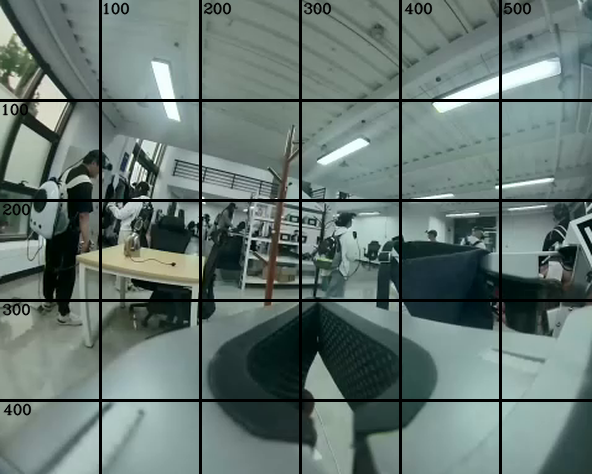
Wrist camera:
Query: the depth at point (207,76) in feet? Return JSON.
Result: {"answer_ft": 5}
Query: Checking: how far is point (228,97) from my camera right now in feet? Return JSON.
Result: {"answer_ft": 7}
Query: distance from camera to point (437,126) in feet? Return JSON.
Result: {"answer_ft": 6}
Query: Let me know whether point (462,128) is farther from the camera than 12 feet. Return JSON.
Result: {"answer": false}
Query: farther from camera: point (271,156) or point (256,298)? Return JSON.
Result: {"answer": "point (271,156)"}
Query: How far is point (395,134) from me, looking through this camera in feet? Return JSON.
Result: {"answer_ft": 8}
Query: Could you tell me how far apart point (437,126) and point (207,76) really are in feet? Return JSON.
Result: {"answer_ft": 10}
